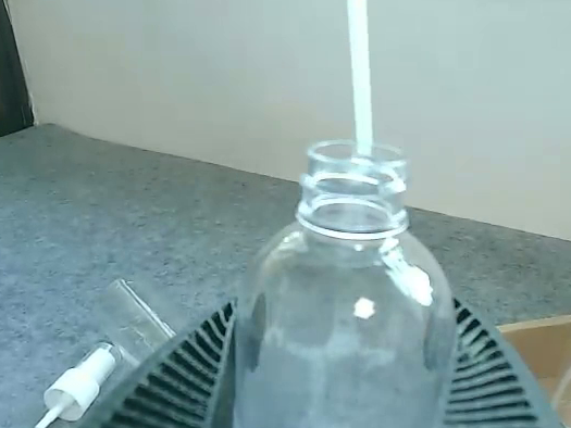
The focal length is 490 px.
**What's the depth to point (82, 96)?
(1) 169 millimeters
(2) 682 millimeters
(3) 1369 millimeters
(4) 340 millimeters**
2

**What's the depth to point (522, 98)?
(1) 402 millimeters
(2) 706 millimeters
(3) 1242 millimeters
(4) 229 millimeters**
1

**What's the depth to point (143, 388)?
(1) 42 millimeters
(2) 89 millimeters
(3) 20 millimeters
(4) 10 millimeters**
2

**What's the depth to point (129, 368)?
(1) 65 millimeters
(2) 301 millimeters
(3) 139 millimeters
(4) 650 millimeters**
2

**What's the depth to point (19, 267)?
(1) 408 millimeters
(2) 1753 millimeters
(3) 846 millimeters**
1

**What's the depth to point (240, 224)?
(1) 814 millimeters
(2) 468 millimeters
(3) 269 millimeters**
2

